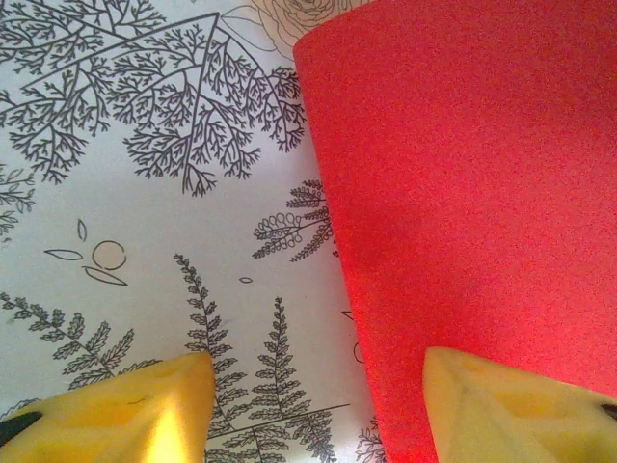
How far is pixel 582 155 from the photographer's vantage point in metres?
0.09

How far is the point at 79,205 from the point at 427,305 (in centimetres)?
9.0

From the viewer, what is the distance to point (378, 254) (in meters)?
0.10

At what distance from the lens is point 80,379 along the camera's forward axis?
0.09 m

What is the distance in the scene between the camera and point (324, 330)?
0.347 feet

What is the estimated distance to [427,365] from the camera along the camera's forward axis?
90 millimetres

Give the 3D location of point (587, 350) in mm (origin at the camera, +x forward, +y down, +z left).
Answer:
(96, 31, -72)

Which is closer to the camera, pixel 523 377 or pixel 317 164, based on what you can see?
pixel 523 377

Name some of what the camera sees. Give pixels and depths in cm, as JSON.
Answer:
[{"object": "red paper", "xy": [463, 193], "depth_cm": 9.3}]

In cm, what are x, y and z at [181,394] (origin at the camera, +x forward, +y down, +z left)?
(7.4, 3.2, 2.6)

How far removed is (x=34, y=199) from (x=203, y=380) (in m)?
0.06

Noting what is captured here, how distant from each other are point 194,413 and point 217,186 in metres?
0.05

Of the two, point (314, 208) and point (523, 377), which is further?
point (314, 208)

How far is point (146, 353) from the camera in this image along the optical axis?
93 millimetres

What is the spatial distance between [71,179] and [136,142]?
0.02 meters

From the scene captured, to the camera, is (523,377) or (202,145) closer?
(523,377)

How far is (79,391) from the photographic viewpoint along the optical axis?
0.07 metres

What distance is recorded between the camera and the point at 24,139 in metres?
0.09
